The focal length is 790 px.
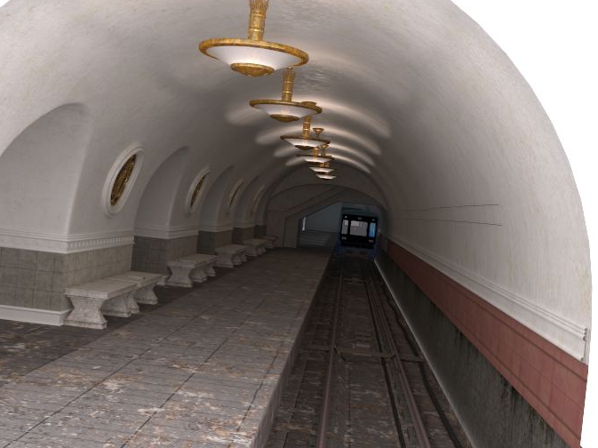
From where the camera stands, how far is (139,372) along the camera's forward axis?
8302 millimetres

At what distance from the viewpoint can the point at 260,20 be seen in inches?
280

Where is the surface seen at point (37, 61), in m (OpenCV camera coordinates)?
(-2.47, -1.53, 7.37)

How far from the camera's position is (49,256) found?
1055cm

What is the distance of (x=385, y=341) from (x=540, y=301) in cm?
1122

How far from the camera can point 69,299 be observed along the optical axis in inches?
428

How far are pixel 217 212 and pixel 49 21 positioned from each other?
15.7 meters

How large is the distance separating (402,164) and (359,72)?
715 centimetres

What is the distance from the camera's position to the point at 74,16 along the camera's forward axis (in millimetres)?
7075

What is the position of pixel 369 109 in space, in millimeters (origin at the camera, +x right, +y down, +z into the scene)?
(1255, -2044, 14126)

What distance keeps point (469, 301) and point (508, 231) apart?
292cm

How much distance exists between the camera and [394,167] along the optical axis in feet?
66.2

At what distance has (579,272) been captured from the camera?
20.2 feet

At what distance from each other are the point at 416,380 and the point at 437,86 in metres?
7.35

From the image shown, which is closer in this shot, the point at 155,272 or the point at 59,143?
the point at 59,143

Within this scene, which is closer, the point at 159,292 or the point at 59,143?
the point at 59,143

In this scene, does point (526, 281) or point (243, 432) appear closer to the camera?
point (243, 432)

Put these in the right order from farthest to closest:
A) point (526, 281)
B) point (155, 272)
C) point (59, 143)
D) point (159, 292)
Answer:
point (155, 272) → point (159, 292) → point (59, 143) → point (526, 281)

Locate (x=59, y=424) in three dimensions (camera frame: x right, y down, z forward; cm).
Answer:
(-191, 159, 623)

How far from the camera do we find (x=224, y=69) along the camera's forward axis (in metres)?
11.4

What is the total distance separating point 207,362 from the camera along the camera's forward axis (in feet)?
30.2

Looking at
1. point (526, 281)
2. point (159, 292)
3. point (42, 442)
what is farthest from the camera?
point (159, 292)

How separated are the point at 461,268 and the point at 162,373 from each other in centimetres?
576
